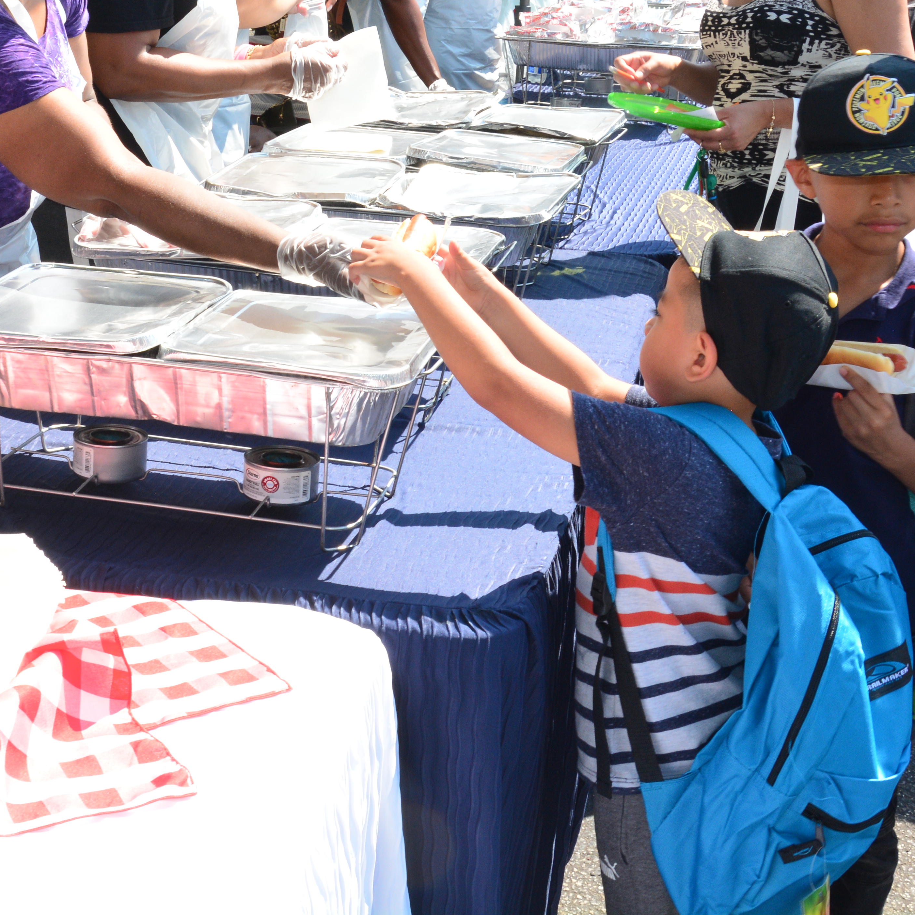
From the camera, how far is the foil covered pan at (179, 395)?
a) 101 cm
b) 179 cm
Answer: b
Which is farther from the spot the photo was taken from, the aluminum foil serving tray at (73, 310) or the black baseball cap at (755, 299)?
a) the aluminum foil serving tray
b) the black baseball cap
Answer: a
